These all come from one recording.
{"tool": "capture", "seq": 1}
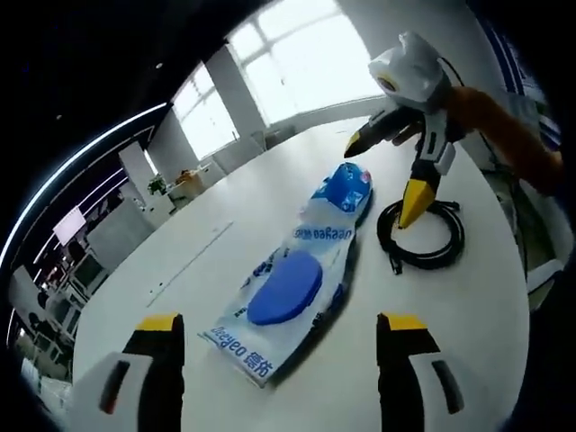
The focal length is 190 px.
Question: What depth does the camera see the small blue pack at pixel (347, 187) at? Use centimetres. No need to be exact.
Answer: I'd estimate 31 cm.

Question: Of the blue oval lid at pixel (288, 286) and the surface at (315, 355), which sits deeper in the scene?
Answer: Probably the blue oval lid at pixel (288, 286).

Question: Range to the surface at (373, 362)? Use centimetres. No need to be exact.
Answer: About 12 cm.

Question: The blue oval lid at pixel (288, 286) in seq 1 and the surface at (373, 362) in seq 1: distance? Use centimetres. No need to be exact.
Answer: I get 13 cm.

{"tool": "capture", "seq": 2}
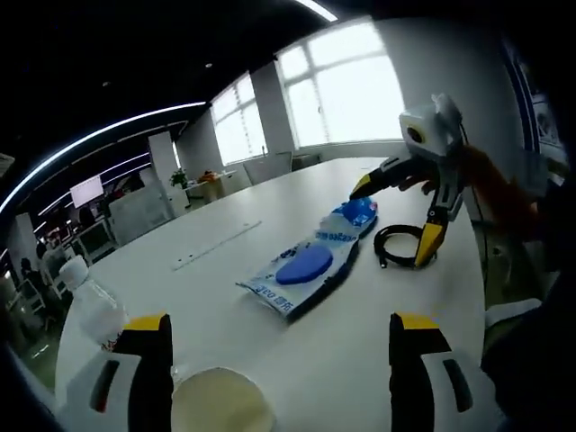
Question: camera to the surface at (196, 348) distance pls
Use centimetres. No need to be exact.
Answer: The depth is 20 cm.

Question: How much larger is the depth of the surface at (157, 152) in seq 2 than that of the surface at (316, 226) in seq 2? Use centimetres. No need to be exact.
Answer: Around 394 cm deeper.

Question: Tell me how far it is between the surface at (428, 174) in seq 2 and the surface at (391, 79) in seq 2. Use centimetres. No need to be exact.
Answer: My estimate is 218 cm.

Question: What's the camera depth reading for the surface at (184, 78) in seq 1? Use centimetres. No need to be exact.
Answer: Roughly 260 cm from the viewpoint.

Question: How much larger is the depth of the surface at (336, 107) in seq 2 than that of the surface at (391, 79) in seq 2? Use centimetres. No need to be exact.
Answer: I'd say 67 cm.

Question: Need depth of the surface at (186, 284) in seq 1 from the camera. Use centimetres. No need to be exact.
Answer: Maybe 32 cm.

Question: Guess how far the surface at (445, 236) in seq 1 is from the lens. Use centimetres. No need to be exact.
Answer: About 19 cm from the camera.

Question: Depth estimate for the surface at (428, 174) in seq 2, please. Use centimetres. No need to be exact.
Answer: 21 cm from the camera.

